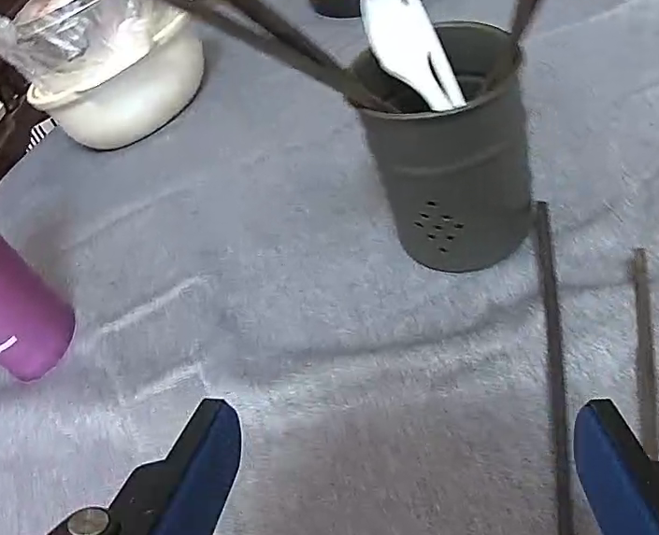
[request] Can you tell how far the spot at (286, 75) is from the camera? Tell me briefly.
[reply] Somewhere near 49.1 cm.
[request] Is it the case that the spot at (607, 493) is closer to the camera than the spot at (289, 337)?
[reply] yes
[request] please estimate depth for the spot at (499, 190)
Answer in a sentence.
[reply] It's about 25.1 cm away.
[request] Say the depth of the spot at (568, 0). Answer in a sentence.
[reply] I'd say 44.0 cm.
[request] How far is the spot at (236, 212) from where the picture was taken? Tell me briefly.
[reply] Roughly 38.1 cm from the viewpoint.
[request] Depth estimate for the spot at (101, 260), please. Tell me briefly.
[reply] Maybe 40.1 cm.
